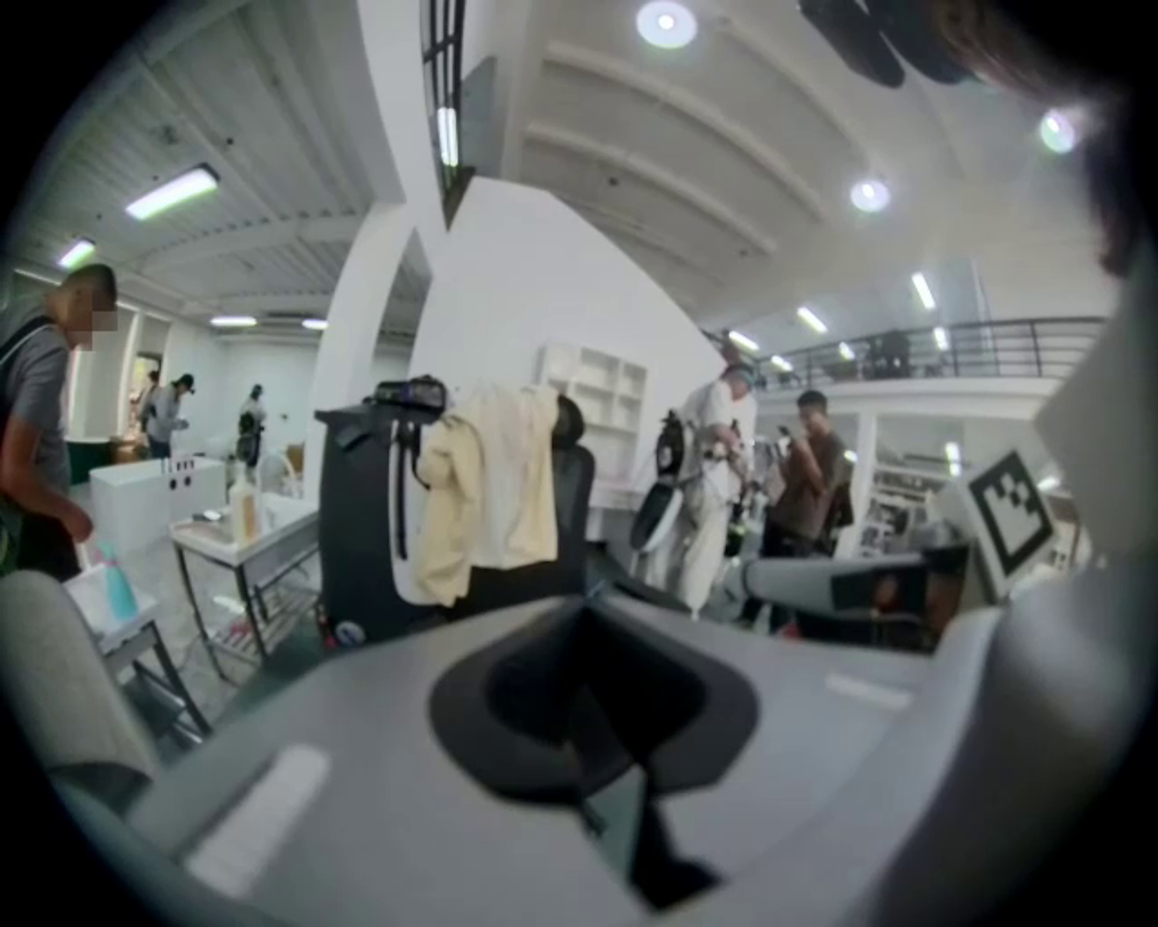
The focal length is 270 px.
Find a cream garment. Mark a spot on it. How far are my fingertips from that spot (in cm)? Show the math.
Where the fingertips would meet: pixel (598, 589), depth ≈ 11.0 cm
Cream garment: pixel (484, 464), depth ≈ 60.9 cm
Forward = object depth - fingertip depth = 60.9 - 11.0 = 49.9 cm
Right of the fingertips ≈ -22.8 cm
Down from the fingertips ≈ -5.3 cm
Straight-line distance = √(forward² + right² + down²) = √(49.9² + (-22.8)² + (-5.3)²) = 55.1 cm
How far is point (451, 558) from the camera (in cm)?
54.8
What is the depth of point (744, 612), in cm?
155.4
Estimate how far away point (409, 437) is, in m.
0.948
